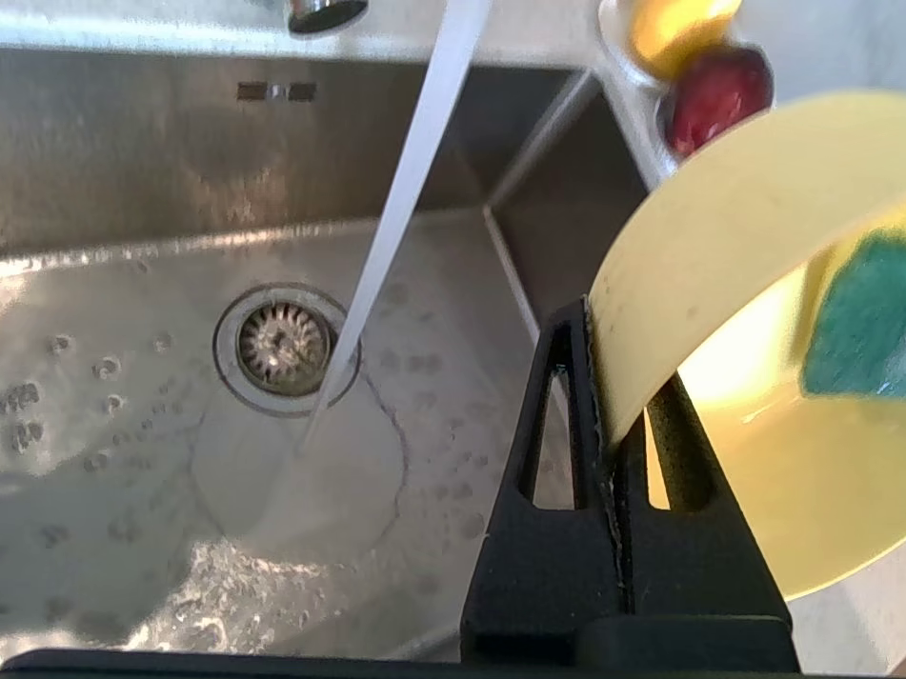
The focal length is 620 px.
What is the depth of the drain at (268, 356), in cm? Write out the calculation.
Actual size ~ 11.1 cm
Edge pixels: (251, 406), (293, 284)
Size in pixels = sqrt((293 - 251)**2 + (406 - 284)**2) = 129 px
Depth = focal length * actual size / size in pixels = 620 * 11.1 / 129 = 53.3 cm
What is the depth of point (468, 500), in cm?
53.8
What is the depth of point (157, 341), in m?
0.462
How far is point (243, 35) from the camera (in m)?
0.345
